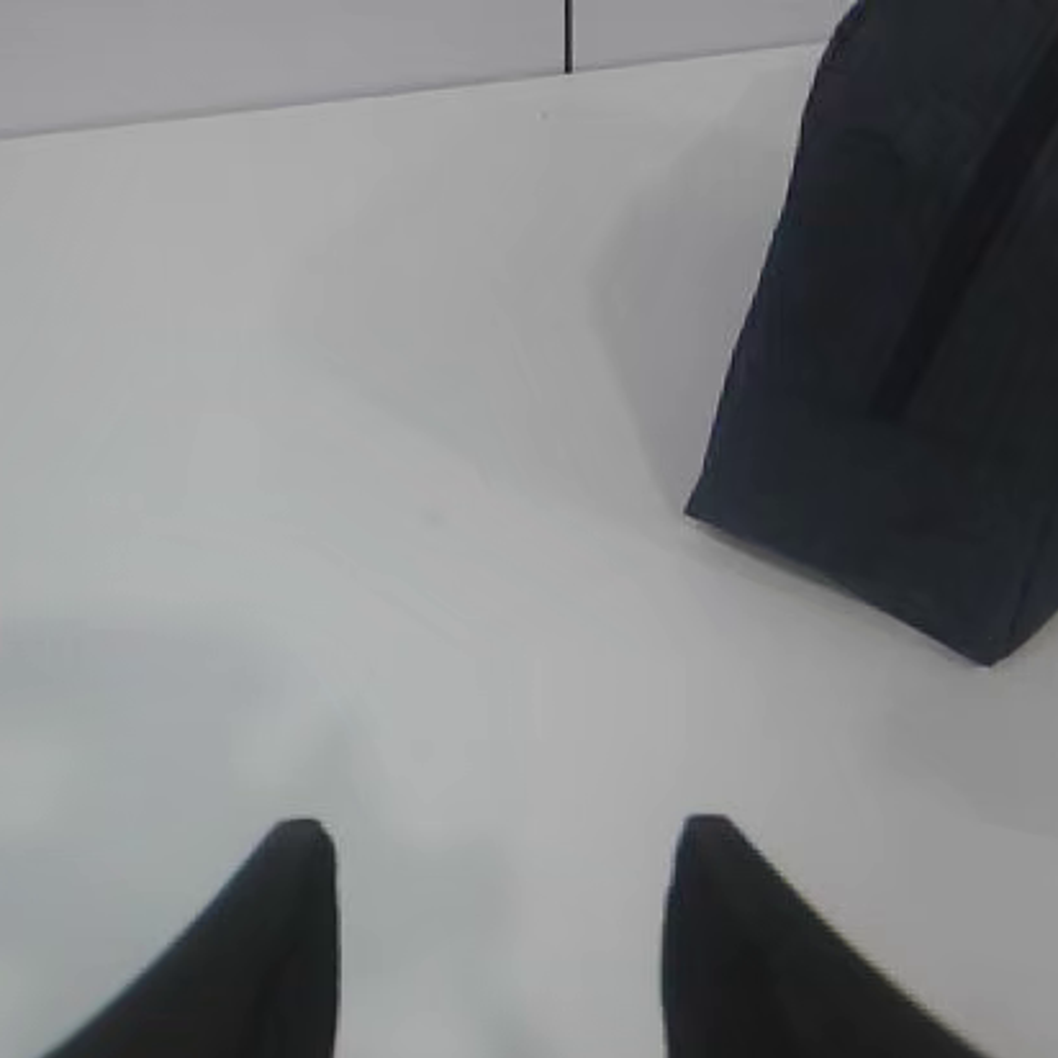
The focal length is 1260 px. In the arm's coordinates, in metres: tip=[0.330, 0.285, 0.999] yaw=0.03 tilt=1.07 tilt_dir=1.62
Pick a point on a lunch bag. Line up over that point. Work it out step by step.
Lunch bag: pixel (1018, 312)
Spot straight below the gripper: below the picture
Gap right in the picture ≈ 0.145 m
Gap up in the picture ≈ 0.234 m
Picture right, in the arm's axes = (cos(yaw), sin(yaw)) = (cos(0.03), sin(0.03)) = (1.000, 0.030)
Picture up, in the arm's axes = (-sin(yaw), cos(yaw)) = (-0.030, 1.000)
Move = gap right × picture right + gap up × picture up = 0.145 × (1.000, 0.030) + 0.234 × (-0.030, 1.000) = (0.138, 0.238) m
Target = tip + move = (0.330, 0.285) + (0.138, 0.238) = (0.468, 0.523) m
Length of the move = √(0.138² + 0.238²) = 0.275 m
Lined up already (within 0.02 m)? 0.275 ≥ 0.02, so no
